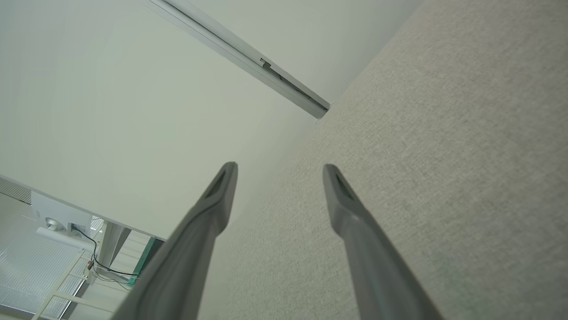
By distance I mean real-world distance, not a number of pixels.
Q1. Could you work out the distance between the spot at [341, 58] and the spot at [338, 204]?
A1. roughly 622 millimeters

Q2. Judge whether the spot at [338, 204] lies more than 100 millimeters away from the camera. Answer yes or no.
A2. no

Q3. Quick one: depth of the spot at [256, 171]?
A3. roughly 860 millimeters

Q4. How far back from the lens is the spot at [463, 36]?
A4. roughly 206 millimeters

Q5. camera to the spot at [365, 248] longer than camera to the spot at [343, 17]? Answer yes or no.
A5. no

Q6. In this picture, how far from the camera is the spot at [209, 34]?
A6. roughly 586 millimeters

